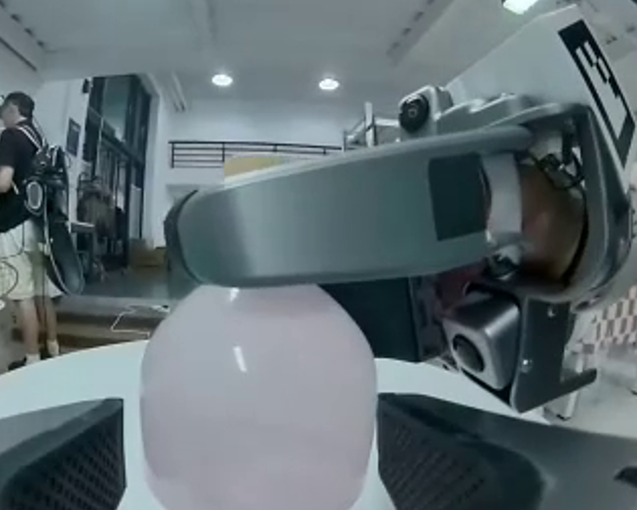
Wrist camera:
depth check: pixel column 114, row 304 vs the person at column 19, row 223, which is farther pixel column 114, row 304
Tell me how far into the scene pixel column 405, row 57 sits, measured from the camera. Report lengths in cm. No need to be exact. ~276 cm
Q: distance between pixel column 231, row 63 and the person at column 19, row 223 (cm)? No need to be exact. ~244 cm
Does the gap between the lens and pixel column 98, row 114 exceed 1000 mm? yes
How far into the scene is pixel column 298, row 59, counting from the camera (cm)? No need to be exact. ~281 cm
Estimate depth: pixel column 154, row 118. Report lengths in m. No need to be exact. ~4.90 m
